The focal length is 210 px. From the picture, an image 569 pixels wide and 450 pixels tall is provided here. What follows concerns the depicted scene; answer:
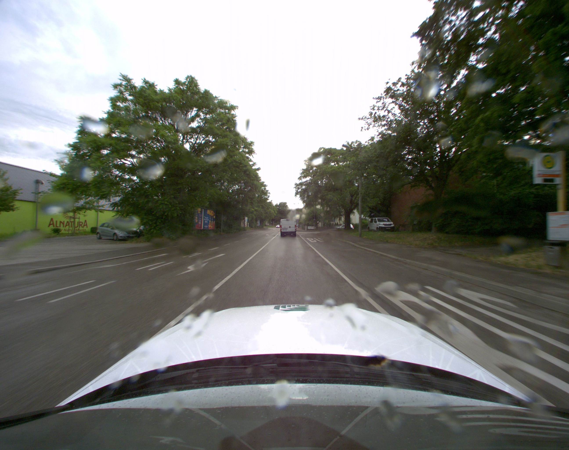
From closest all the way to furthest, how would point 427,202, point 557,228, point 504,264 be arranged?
point 557,228, point 504,264, point 427,202

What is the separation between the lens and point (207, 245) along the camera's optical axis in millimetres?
16153

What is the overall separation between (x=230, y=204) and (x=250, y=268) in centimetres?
3002

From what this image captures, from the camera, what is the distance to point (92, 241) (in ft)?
56.0

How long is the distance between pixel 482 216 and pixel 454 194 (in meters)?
2.08

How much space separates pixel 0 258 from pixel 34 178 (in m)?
22.7

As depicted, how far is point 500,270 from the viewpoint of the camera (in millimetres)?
6097

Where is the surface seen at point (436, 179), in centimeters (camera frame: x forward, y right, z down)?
(1558, 1080, -322)

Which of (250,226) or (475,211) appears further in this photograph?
(250,226)

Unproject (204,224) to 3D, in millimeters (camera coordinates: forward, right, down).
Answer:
(27451, -10796, 69)

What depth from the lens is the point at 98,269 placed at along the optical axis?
25.3 ft

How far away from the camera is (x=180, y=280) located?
6.00m

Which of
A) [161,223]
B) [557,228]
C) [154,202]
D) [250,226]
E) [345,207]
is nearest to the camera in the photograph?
[557,228]

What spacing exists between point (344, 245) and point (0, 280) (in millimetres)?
15511

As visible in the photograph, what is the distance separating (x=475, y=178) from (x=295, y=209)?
1634 inches

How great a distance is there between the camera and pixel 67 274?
679 centimetres

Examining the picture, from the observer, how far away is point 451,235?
1433 centimetres

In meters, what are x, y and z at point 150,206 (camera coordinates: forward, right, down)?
(17.46, -11.35, -1.41)

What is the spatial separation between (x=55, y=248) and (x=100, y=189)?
4.18m

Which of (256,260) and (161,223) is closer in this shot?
(256,260)

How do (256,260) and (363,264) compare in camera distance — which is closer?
(363,264)

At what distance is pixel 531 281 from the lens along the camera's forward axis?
490 cm

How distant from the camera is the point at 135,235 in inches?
719
